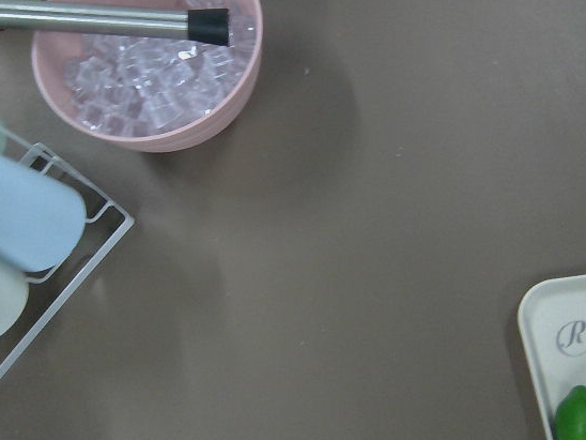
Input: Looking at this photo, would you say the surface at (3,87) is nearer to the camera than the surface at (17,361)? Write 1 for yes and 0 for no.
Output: 0
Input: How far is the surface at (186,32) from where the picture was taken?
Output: 15.5 inches.
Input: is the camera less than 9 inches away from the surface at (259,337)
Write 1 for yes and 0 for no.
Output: 0
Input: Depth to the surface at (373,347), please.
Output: 16.5 inches.
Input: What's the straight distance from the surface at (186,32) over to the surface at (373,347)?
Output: 11.7 inches.
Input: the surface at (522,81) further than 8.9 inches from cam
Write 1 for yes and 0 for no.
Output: 1
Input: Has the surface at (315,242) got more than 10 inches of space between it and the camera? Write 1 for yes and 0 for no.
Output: 1
